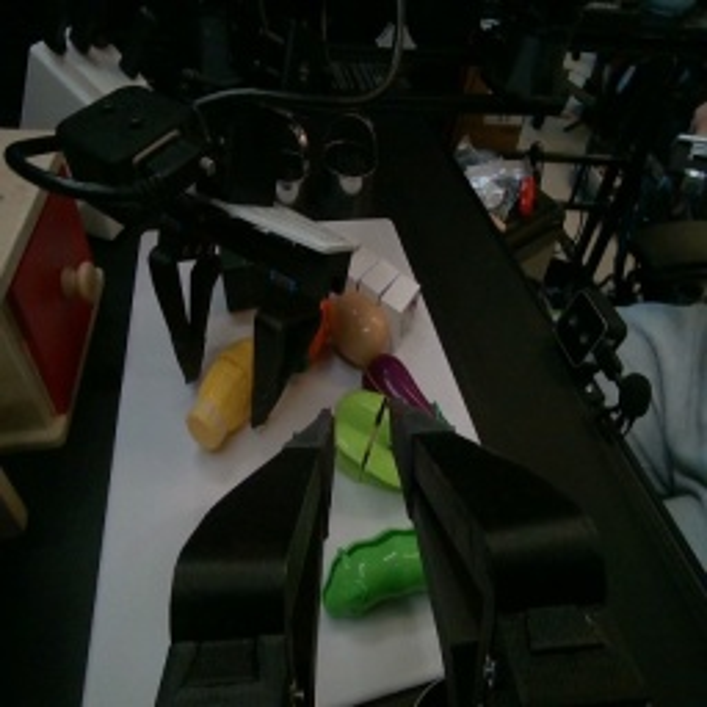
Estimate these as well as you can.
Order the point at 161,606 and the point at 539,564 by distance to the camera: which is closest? The point at 539,564.
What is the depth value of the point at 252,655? Approx. 0.068 m.
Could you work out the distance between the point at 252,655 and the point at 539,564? Approx. 0.048 m.
